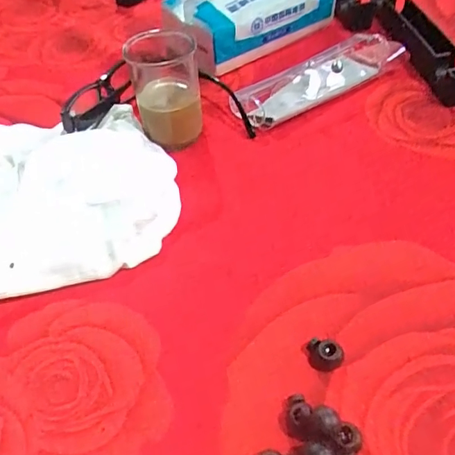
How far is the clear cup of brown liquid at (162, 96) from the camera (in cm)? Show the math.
Edges: (151, 29), (183, 147)
Actual size ≈ 9.6 cm
Size in pixels = √((183 - 151)² + (147 - 29)²) = 122 px
Focal length ≈ 480 px
Depth = focal length × actual size / size in pixels = 480 × 9.6 / 122 = 37.8 cm
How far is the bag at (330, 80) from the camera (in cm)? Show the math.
Edges: (247, 115), (399, 42)
Actual size ≈ 15.1 cm
Size in pixels = √((399 - 247)² + (115 - 42)²) = 169 px
Depth = focal length × actual size / size in pixels = 480 × 15.1 / 169 = 42.9 cm
